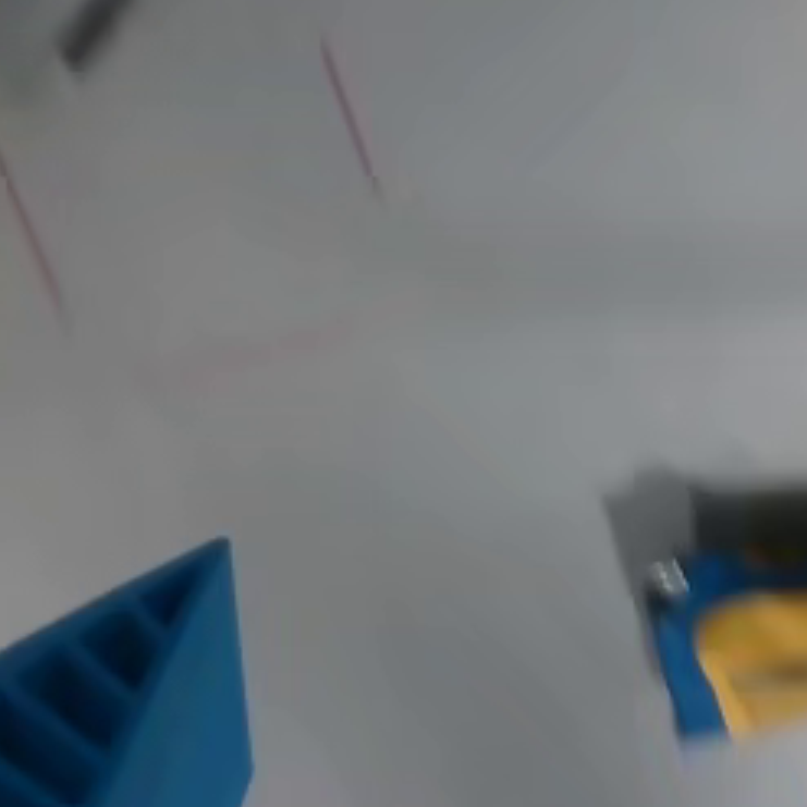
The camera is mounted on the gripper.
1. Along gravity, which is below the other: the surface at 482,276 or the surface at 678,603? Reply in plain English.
Of the surface at 482,276 and the surface at 678,603, the surface at 482,276 is lower.
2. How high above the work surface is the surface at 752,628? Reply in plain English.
Measured up from the work surface, the surface at 752,628 is at 2.8 cm.
